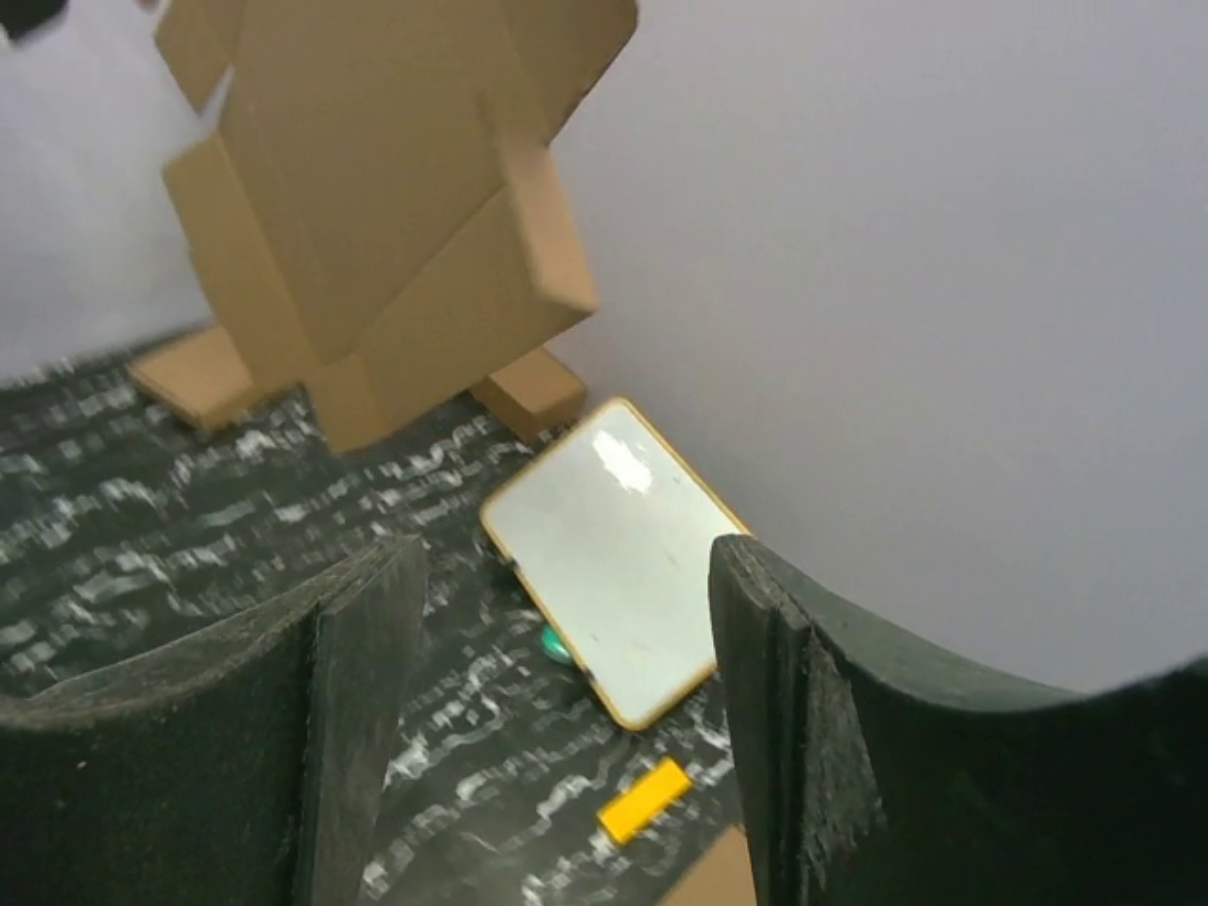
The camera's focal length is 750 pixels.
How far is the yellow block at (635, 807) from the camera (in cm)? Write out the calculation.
Actual size ≈ 8.6 cm
Endpoints: (607, 832), (680, 768)
Apparent size = sqrt((680 - 607)^2 + (832 - 768)^2) = 97 px
Distance from the camera = focal length * actual size / apparent size = 750 * 8.6 / 97 = 66.5 cm
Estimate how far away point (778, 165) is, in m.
0.64
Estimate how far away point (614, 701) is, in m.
0.70
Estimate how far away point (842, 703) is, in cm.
7.6
